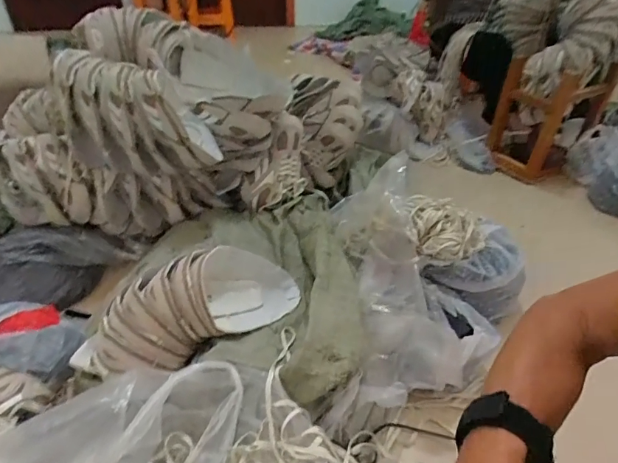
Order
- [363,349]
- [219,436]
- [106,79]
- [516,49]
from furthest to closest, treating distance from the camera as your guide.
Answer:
1. [516,49]
2. [106,79]
3. [363,349]
4. [219,436]

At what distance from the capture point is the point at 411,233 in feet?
2.895

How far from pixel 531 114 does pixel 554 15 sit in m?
0.385

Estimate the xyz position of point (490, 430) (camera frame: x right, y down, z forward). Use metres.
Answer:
(0.116, 0.128, 0.272)

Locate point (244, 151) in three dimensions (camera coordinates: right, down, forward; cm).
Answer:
(-15.3, -19.0, 100.4)

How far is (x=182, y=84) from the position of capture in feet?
3.524

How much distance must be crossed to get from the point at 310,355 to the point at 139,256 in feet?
1.995

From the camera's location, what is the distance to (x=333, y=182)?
1206 millimetres

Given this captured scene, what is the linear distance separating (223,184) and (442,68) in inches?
60.04

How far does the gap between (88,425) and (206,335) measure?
21.6 centimetres

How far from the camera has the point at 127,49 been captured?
0.969 metres

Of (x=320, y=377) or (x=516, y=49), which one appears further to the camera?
(x=516, y=49)

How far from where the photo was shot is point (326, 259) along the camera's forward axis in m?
0.857

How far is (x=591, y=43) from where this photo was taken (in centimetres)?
142.6

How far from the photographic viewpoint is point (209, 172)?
1.025 m

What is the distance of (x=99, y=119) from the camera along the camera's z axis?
880mm

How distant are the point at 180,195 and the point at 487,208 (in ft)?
3.635

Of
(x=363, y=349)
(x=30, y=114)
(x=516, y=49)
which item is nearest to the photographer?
(x=363, y=349)

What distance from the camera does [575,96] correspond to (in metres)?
1.420

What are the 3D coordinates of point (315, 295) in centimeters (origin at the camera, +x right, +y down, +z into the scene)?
(1.1, 11.7, 77.3)

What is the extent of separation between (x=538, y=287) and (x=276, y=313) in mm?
988

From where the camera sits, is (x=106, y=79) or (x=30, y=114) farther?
(x=30, y=114)
